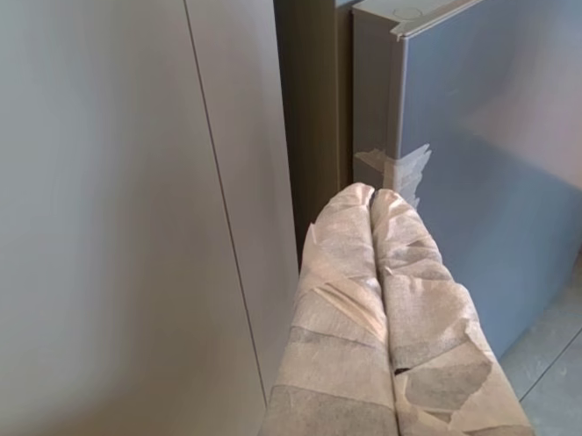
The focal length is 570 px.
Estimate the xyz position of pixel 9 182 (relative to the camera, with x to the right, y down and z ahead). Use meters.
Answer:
(-0.143, -0.018, 0.299)

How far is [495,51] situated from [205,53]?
0.228 m

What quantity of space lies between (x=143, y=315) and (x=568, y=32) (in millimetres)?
449

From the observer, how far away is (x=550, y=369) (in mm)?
1032

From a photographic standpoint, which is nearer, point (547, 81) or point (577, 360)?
point (547, 81)

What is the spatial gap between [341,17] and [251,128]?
97mm

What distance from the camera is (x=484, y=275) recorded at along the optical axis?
70.1 cm

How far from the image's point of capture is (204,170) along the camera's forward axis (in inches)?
15.81

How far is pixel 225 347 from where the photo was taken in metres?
0.523

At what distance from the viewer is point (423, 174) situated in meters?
0.456

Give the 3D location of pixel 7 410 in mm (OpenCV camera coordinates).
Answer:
(-181, 123, 369)

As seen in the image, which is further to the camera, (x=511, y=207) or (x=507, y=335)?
(x=507, y=335)

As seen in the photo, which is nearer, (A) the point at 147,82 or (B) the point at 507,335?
(A) the point at 147,82

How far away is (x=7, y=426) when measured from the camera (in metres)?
0.375

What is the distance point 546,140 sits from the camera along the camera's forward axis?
2.053 feet

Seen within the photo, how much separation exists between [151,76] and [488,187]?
36.8 centimetres

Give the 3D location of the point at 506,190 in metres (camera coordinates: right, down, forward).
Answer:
(0.230, -0.029, 0.605)

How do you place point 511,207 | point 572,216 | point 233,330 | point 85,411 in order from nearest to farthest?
point 85,411 → point 233,330 → point 511,207 → point 572,216

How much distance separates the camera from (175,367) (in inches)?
18.84

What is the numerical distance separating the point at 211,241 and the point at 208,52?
5.76 inches

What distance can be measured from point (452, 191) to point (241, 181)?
198mm

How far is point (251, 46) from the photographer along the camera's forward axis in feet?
1.233

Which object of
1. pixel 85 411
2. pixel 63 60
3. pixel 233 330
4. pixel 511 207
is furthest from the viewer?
pixel 511 207
